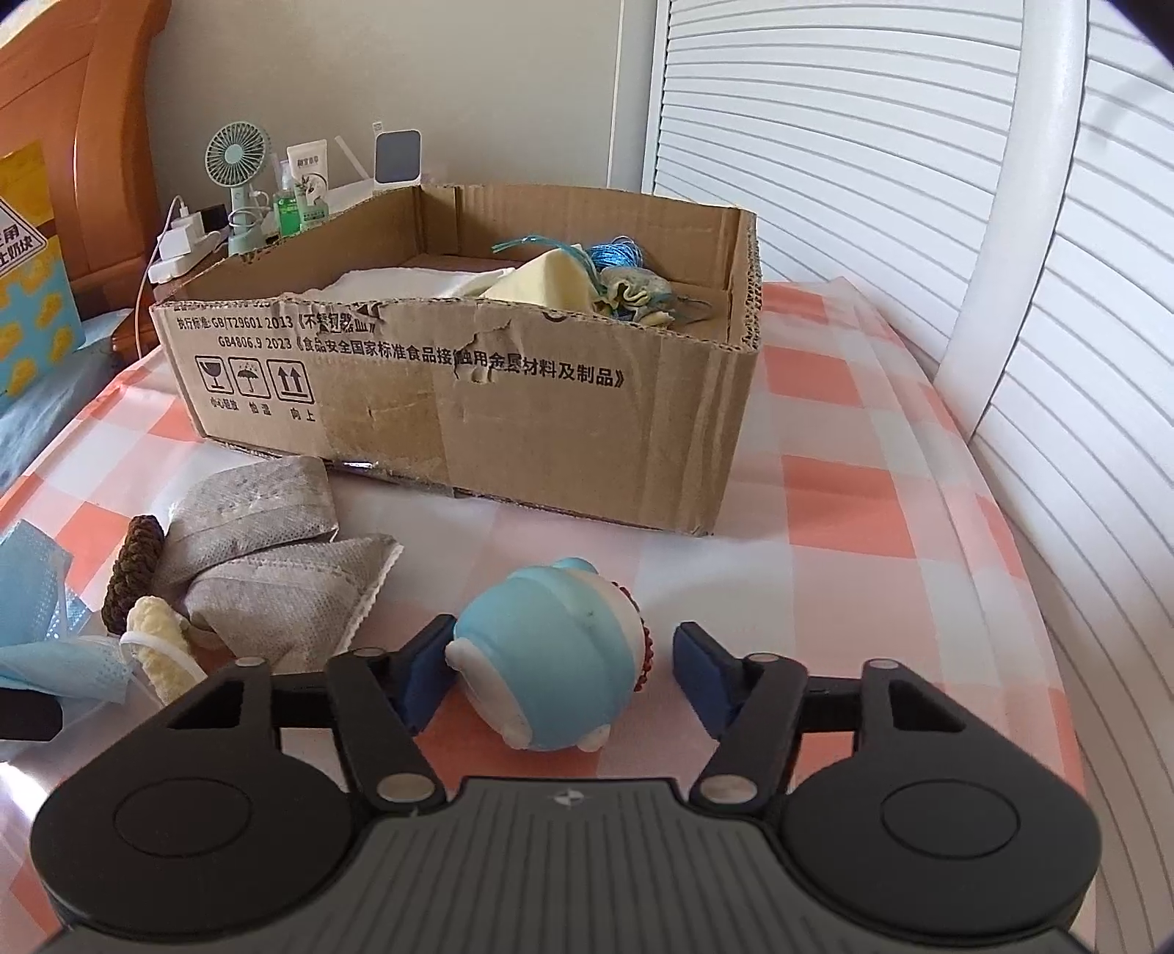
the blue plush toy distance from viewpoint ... 11.8 cm.
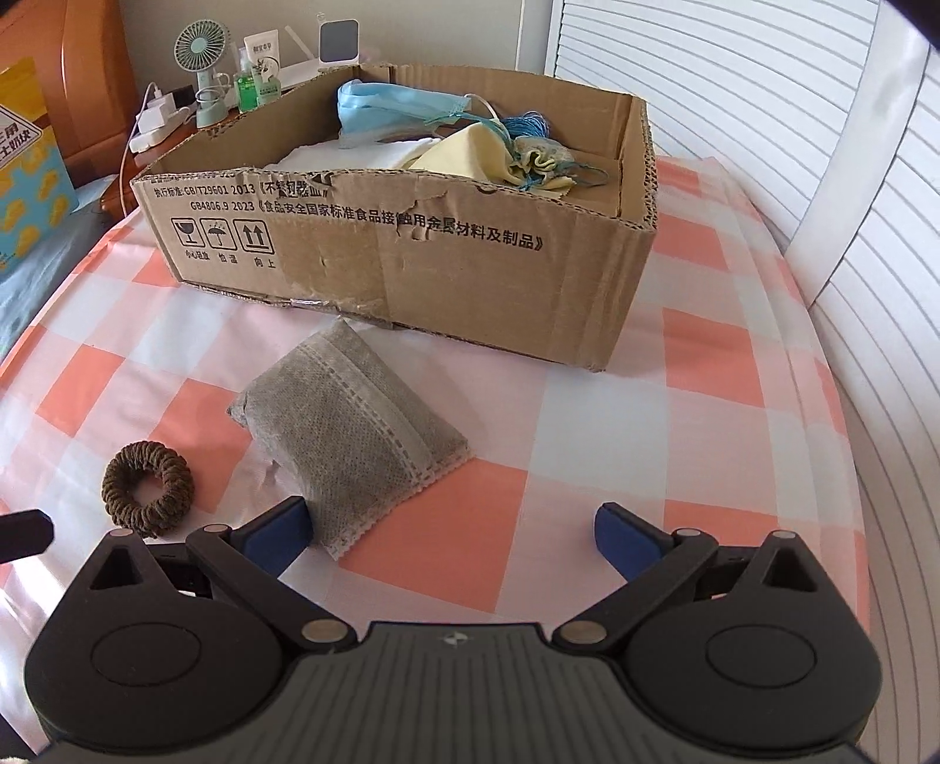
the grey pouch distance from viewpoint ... 15.3 cm.
